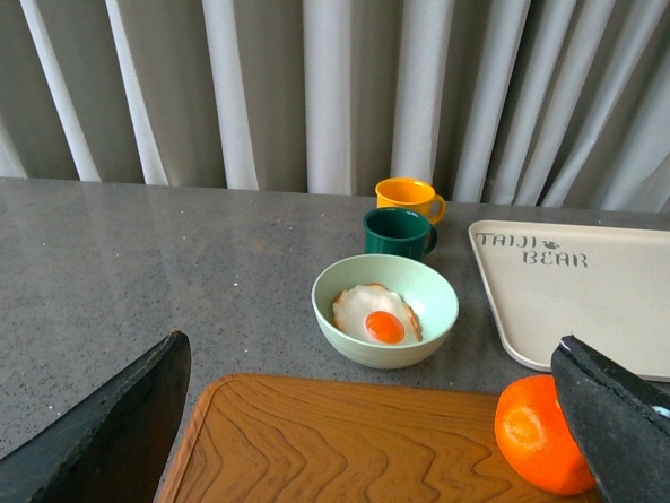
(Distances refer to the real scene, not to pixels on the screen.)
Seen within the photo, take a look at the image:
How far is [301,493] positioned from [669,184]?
66.3 cm

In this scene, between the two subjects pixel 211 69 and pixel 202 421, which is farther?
pixel 211 69

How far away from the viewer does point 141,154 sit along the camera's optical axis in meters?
0.686

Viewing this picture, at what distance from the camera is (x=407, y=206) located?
1.760ft

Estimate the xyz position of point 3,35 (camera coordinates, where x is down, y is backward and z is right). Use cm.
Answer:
(-30.7, -62.8, -47.1)

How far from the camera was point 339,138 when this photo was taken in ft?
2.100

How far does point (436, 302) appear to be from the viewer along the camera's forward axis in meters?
0.421

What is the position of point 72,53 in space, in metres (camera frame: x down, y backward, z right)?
(-0.274, -0.612, -0.363)

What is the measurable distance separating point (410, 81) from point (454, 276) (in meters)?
0.268

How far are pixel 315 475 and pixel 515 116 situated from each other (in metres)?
0.519

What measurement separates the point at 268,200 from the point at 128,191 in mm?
224

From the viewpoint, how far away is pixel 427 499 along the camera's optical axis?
0.288m

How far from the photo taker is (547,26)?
20.84 inches

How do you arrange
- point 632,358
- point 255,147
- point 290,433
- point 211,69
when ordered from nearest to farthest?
point 290,433, point 632,358, point 211,69, point 255,147

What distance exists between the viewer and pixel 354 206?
26.03 inches

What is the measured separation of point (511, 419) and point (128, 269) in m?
0.432

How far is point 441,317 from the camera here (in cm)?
40.5

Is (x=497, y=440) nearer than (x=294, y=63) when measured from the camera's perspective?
Yes

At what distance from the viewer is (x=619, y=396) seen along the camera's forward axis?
0.261 feet

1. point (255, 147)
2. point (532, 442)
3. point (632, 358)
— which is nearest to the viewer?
point (532, 442)

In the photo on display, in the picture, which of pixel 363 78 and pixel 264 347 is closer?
pixel 264 347

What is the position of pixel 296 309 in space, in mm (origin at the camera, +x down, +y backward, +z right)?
(59, -465, -40)

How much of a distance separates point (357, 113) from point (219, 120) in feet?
0.659
